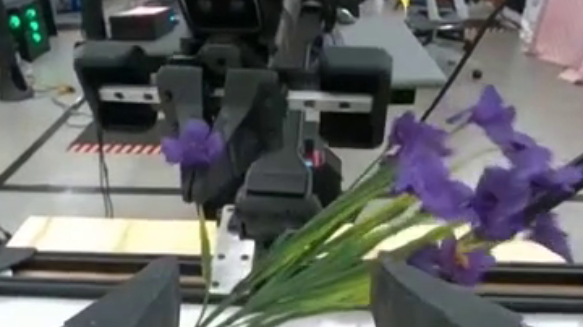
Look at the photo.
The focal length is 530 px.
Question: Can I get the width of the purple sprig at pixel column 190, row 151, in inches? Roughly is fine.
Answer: roughly 1 in

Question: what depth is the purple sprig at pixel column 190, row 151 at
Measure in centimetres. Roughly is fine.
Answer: roughly 27 cm

